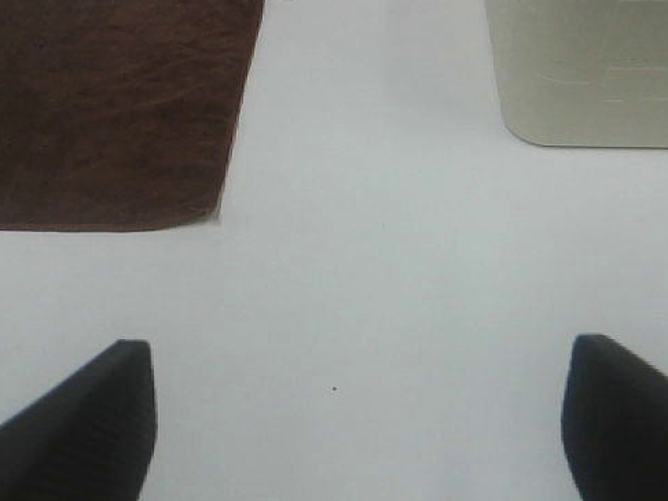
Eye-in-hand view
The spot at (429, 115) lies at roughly 51.3 cm from the camera.
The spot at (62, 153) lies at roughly 49.8 cm from the camera.
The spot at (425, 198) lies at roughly 46.6 cm from the camera.
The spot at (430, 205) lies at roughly 46.2 cm from the camera.
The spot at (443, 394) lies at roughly 38.3 cm from the camera.
